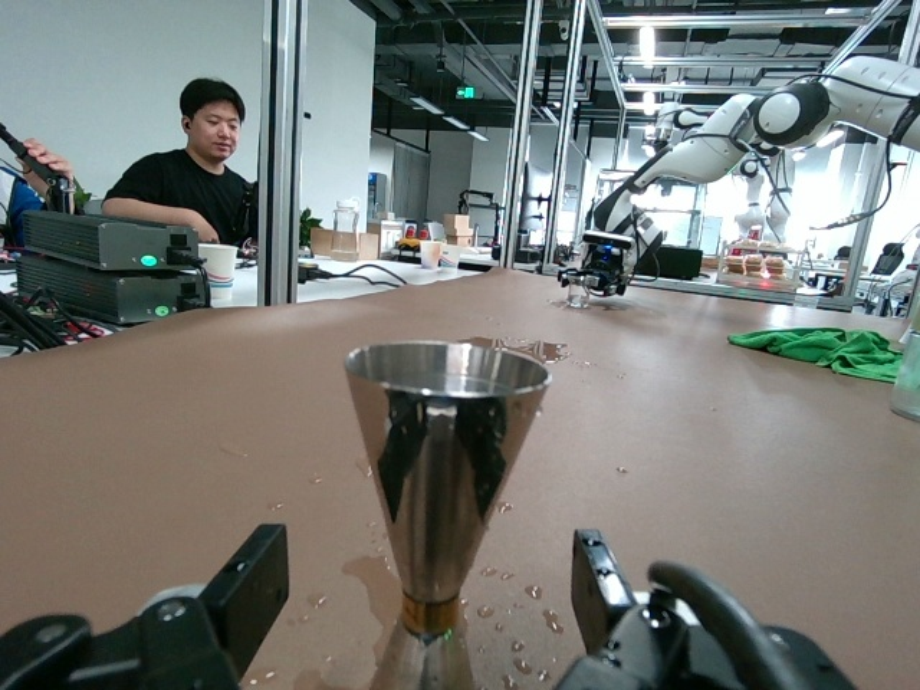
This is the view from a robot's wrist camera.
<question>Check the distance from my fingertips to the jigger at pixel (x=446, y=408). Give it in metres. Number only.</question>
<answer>0.077</answer>
